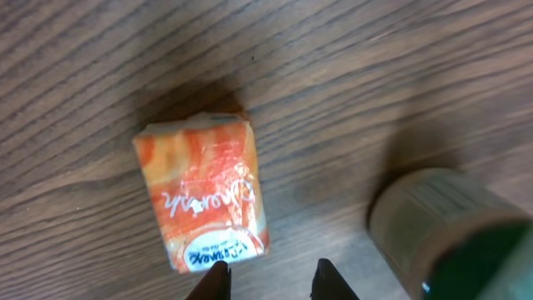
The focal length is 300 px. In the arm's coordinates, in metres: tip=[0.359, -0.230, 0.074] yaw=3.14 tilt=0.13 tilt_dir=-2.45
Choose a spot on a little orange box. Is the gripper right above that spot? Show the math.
Little orange box: pixel (205, 192)
Where the gripper would land: (253, 199)
Gap right in the image ≈ -0.022 m
Gap up in the image ≈ 0.006 m
Image right, in the arm's axes = (cos(yaw), sin(yaw)) = (cos(3.14), sin(3.14)) = (-1.000, 0.002)
Image up, in the arm's axes = (-sin(yaw), cos(yaw)) = (-0.002, -1.000)
Move = gap right × image right + gap up × image up = -0.022 × (-1.000, 0.002) + 0.006 × (-0.002, -1.000) = (0.022, -0.006) m
Goal = tip + move = (0.359, -0.230) + (0.022, -0.006) = (0.381, -0.236) m
Length of the move = √(0.022² + (-0.006)²) = 0.023 m
Lined up (within 0.02 m)? 0.023 ≥ 0.02, so no
